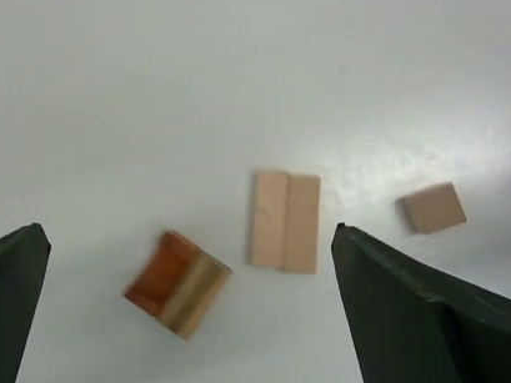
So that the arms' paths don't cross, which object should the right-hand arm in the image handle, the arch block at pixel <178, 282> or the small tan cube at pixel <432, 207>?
the small tan cube

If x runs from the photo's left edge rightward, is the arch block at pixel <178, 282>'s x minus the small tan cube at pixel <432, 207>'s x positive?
no

